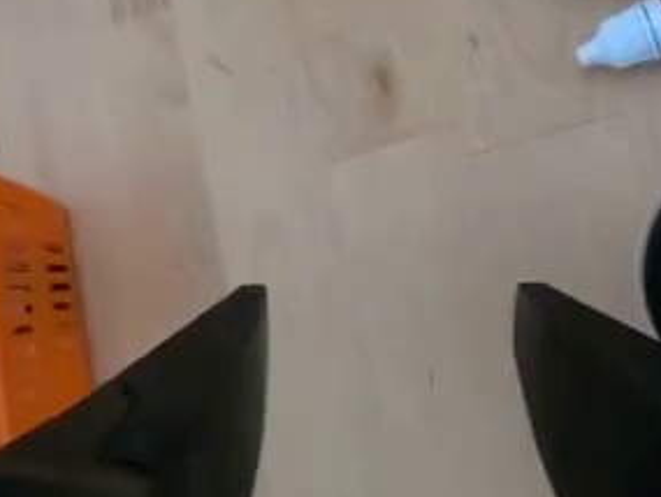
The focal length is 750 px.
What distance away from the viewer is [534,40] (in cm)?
22.7

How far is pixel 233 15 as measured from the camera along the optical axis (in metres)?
0.27

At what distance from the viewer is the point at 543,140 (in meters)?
0.23

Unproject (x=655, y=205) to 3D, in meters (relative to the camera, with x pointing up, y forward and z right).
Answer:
(0.012, 0.215, 0.093)

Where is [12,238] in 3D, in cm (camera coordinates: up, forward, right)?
(0.4, 25.7, -11.0)

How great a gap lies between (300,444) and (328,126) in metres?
0.11

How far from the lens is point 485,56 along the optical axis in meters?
0.23

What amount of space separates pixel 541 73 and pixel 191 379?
183mm

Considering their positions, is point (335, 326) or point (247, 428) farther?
point (335, 326)

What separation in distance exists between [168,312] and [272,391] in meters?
0.05

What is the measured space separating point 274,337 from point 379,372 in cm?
3.9

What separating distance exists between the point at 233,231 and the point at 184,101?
53 millimetres

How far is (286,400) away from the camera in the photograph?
25.9 centimetres

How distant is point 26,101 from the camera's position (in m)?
0.30

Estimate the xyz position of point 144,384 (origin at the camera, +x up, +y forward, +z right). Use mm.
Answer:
(-13, 73, -18)

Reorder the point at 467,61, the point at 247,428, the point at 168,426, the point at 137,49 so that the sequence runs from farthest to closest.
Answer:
the point at 137,49, the point at 467,61, the point at 247,428, the point at 168,426

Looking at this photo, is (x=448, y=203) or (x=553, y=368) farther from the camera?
(x=448, y=203)

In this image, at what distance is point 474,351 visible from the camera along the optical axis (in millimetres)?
235

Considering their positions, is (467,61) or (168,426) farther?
(467,61)

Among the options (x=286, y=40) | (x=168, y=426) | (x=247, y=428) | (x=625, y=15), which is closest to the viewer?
(x=168, y=426)

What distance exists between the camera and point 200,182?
0.27m

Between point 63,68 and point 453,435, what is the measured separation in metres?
0.20

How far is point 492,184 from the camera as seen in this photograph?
0.23 metres
